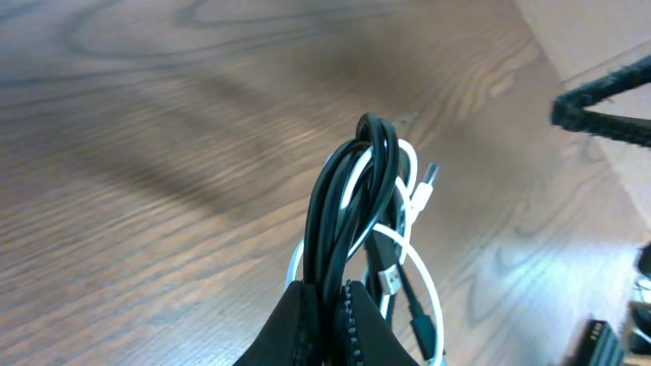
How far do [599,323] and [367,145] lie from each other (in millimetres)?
629

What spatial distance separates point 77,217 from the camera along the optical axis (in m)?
0.25

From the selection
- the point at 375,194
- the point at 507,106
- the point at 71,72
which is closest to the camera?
the point at 375,194

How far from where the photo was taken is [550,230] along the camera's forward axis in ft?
1.77

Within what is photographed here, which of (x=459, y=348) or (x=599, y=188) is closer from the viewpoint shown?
(x=459, y=348)

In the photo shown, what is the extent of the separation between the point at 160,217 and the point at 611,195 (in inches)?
32.97

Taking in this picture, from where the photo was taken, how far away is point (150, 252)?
26.4 centimetres

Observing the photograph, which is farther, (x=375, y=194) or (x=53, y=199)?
(x=53, y=199)

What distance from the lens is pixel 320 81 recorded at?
1.298 ft

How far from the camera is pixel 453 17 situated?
574 millimetres

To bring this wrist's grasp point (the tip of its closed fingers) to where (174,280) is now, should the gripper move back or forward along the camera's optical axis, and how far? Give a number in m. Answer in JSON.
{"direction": "forward", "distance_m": 0.172}

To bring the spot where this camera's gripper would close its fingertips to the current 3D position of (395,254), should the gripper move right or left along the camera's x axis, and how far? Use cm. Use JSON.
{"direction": "right", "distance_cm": 3.3}

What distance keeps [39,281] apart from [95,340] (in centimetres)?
5.6

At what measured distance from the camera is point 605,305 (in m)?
0.56

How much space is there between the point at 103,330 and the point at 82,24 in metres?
0.26

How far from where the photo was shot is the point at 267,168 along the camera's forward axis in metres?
0.33

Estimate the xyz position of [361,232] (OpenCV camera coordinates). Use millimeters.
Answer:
(11, 15, 104)

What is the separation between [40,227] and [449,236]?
41.3cm

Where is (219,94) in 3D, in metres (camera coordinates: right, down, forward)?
(-0.108, -0.089, 0.329)

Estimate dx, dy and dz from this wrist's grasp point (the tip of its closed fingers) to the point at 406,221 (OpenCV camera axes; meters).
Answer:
(0.039, -0.016, 0.064)

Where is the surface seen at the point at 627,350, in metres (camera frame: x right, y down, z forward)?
(0.496, 0.277, 0.544)

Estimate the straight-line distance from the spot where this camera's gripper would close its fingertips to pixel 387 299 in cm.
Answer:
7.0

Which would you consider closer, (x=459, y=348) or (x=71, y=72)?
(x=71, y=72)

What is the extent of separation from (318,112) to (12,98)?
266mm

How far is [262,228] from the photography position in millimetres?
314

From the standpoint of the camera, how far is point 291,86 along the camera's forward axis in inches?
14.69

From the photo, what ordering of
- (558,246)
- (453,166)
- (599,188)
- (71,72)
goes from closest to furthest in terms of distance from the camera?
(71,72), (453,166), (558,246), (599,188)
